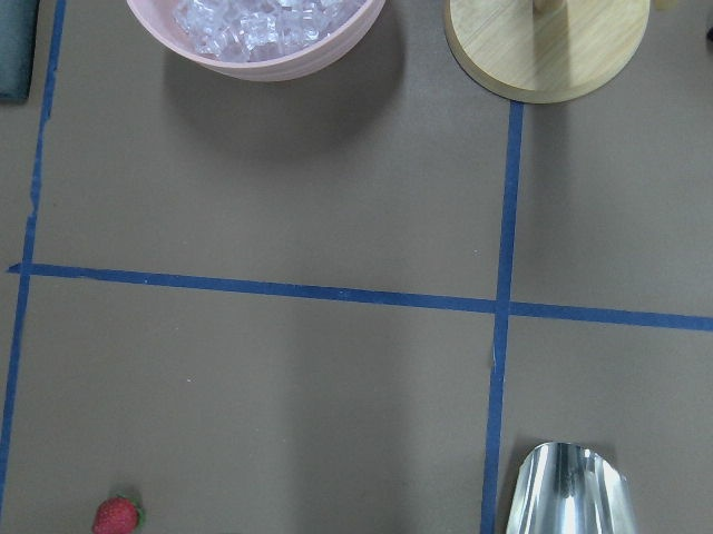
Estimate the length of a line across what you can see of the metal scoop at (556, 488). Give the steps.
Actual span ≈ 7.6 cm
Opposite edges: (516, 488), (627, 488)
Span in pixels = 627 - 516 = 111 px
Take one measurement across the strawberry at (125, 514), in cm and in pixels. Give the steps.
Actual span ≈ 3.5 cm
Opposite edges: (96, 514), (143, 514)
Span in pixels = 143 - 96 = 47 px
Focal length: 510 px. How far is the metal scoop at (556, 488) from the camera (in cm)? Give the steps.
Distance from the camera = focal length · actual span / span in pixels = 510 · 7.6 / 111 = 34.9 cm
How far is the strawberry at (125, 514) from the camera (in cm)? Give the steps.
Distance from the camera = focal length · actual span / span in pixels = 510 · 3.5 / 47 = 38.0 cm
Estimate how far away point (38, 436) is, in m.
0.43
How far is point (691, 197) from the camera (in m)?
0.37
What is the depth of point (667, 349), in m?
0.37
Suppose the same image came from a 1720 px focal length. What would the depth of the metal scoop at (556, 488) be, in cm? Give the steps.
Distance from the camera = focal length · actual span / span in pixels = 1720 · 7.6 / 111 = 117.8 cm
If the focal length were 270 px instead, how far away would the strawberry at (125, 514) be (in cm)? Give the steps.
Distance from the camera = focal length · actual span / span in pixels = 270 · 3.5 / 47 = 20.1 cm
